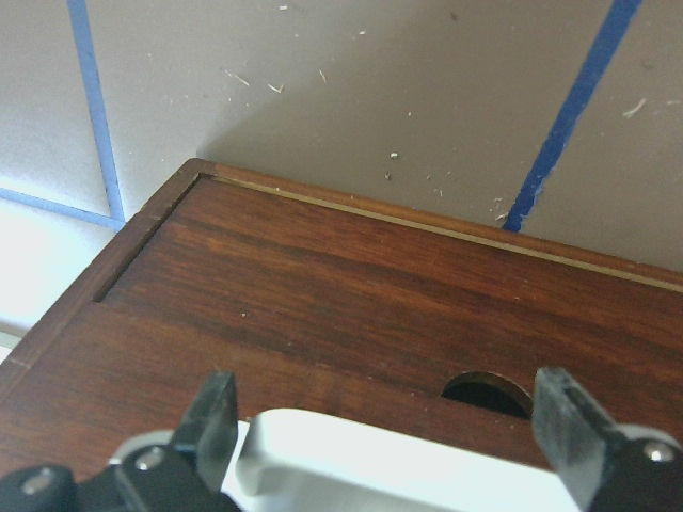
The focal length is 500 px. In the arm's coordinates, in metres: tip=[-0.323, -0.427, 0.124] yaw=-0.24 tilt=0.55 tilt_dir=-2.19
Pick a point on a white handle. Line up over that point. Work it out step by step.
White handle: at (394, 460)
Where the gripper would land: (386, 375)
Error right in the picture ≈ 0.007 m
Error up in the picture ≈ -0.005 m
Picture right, in the arm's axes = (cos(yaw), sin(yaw)) = (cos(-0.24), sin(-0.24)) = (0.971, -0.238)
Picture up, in the arm's axes = (-sin(yaw), cos(yaw)) = (0.238, 0.971)
Move = error right × picture right + error up × picture up = 0.007 × (0.971, -0.238) + (-0.005) × (0.238, 0.971) = (0.006, -0.007) m
Target = tip + move = (-0.323, -0.427) + (0.006, -0.007) = (-0.317, -0.434) m
Distance to move = √(0.006² + (-0.007)²) = 0.009 m
Lined up to begin with (within 0.02 m)? 0.009 < 0.02, so yes
